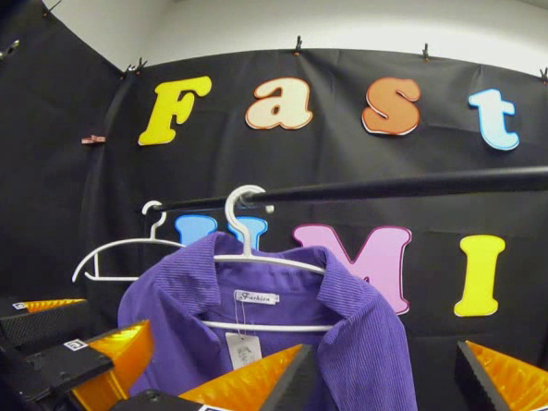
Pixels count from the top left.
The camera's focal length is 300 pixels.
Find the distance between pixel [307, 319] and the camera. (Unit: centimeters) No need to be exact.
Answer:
35 cm.
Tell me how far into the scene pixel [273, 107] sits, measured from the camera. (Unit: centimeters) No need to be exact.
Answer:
96 cm.
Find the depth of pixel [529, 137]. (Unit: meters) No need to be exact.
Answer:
0.73 m.
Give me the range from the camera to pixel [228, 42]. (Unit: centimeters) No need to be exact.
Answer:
126 cm.
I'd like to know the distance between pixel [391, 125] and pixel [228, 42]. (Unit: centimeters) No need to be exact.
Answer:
98 cm.
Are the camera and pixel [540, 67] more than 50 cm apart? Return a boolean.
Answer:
True
